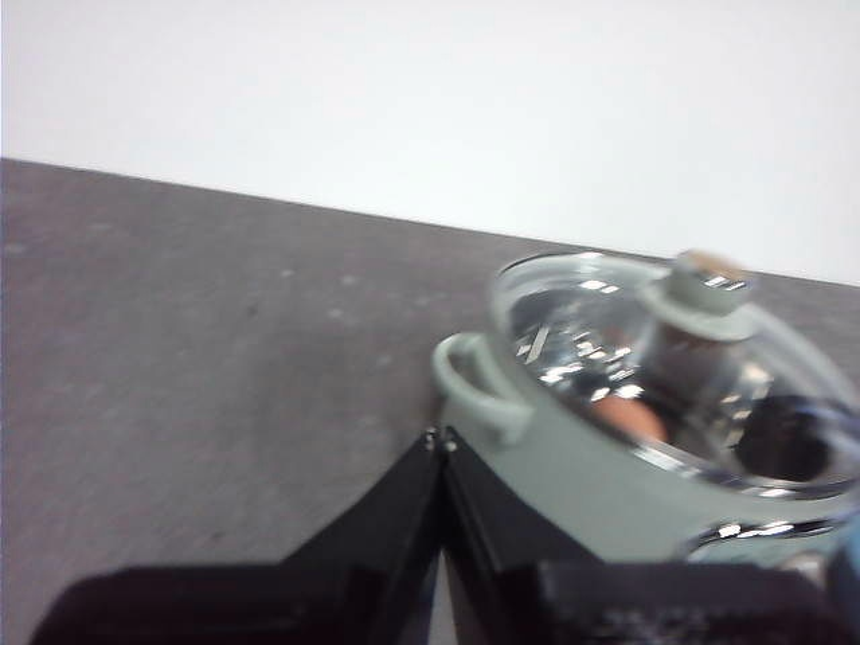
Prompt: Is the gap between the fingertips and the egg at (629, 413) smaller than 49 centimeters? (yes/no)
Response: yes

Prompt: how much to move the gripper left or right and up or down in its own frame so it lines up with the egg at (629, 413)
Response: right by 12.3 centimeters / down by 12.2 centimeters

